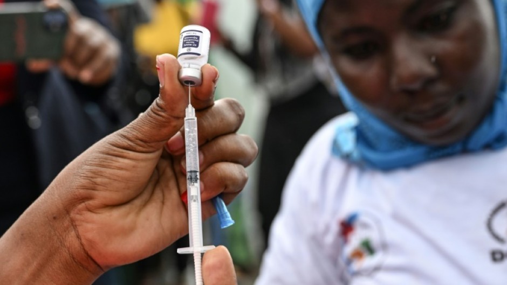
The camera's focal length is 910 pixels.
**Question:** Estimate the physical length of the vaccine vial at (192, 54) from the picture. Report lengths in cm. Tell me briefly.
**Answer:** Around 3.5cm long.

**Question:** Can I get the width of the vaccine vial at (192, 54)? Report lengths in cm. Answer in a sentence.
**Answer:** It's about 1.7cm across.

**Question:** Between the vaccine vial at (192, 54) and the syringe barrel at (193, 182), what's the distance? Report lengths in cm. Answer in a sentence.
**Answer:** I get 7.9cm.

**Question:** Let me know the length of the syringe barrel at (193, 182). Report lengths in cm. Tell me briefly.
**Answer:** 8.3cm or so.

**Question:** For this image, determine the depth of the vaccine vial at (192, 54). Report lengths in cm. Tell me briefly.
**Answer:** Maybe 51.6cm.

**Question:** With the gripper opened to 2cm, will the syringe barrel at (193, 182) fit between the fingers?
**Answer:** Yes.

